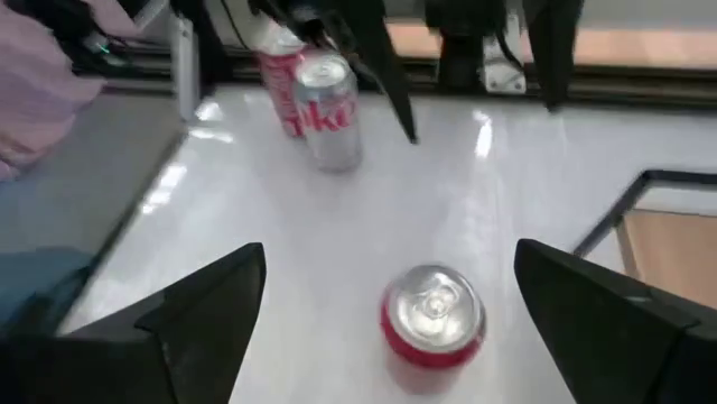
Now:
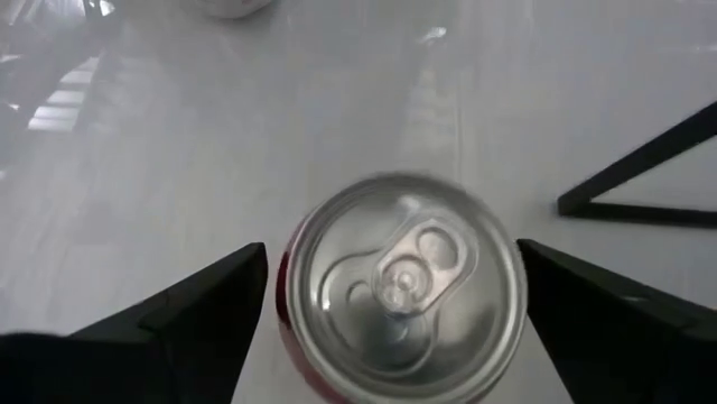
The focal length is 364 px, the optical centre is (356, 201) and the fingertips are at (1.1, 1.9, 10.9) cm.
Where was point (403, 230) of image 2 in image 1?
[433, 287]
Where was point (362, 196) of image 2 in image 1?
[414, 274]
